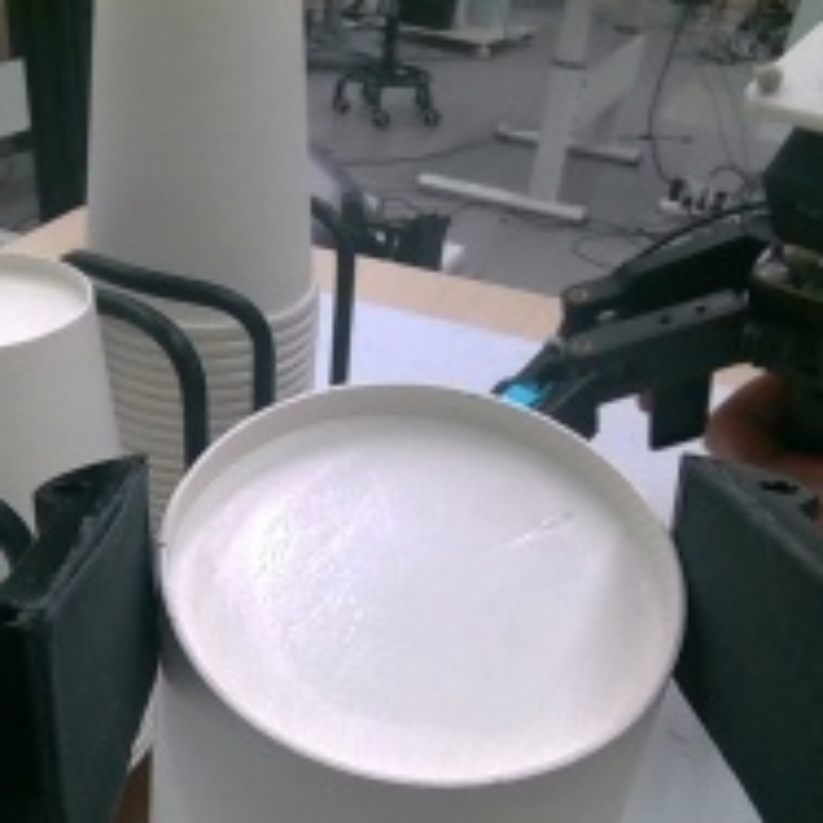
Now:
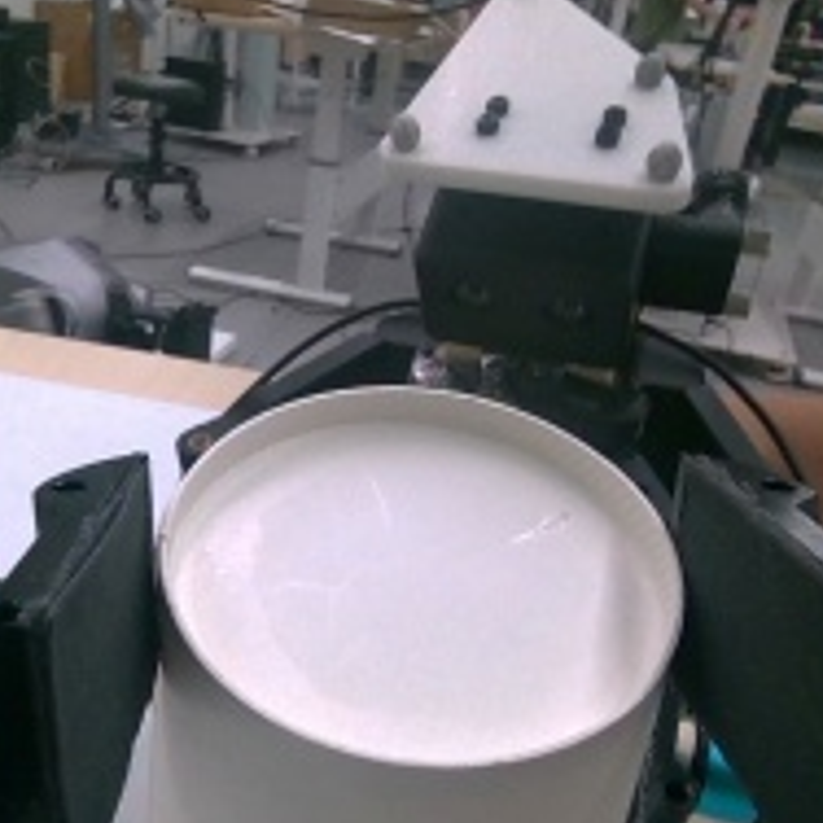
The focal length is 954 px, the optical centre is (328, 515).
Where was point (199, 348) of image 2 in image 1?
[431, 260]
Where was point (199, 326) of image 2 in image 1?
[432, 237]
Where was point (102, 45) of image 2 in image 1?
out of view
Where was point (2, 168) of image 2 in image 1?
hidden
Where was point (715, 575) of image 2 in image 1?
on the gripper
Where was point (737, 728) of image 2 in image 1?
on the gripper
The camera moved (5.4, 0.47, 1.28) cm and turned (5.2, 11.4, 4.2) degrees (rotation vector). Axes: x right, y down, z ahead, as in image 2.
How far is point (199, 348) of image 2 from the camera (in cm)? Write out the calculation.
In image 1: (431, 260)
Lens distortion: small
Corrected for the turn = (431, 260) rotated by (-5.2, -11.4, -4.2) degrees = (225, 351)
Disparity in x = 225 - 199 = 26 px
Pixels from centre = 225 - 328 = -103 px
Depth = (focal length * move right - pixels from centre * move ahead) / disparity = (954 * 5.4 - (-103) * 1.28) / 26 = (5151.6 - (-131.84)) / 26 = 5283.44 / 26 = 203.2 cm
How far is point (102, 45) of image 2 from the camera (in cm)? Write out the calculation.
In image 1: out of view, so can't triangulate
Depth by eye: about 373.5 cm
